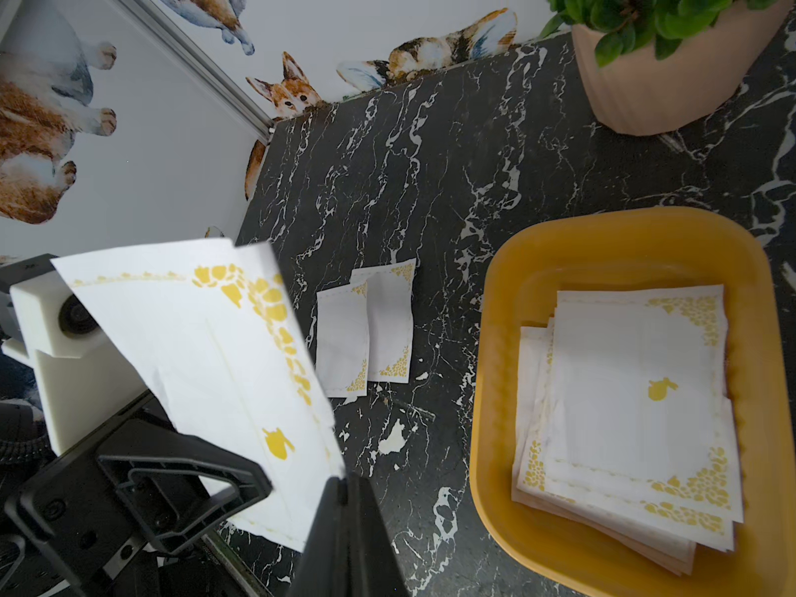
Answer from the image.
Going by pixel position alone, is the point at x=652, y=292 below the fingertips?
no
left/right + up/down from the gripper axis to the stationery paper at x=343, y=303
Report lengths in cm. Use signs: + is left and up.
1.4, -12.1
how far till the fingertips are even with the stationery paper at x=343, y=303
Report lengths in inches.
13.9
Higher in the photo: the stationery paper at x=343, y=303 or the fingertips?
the stationery paper at x=343, y=303
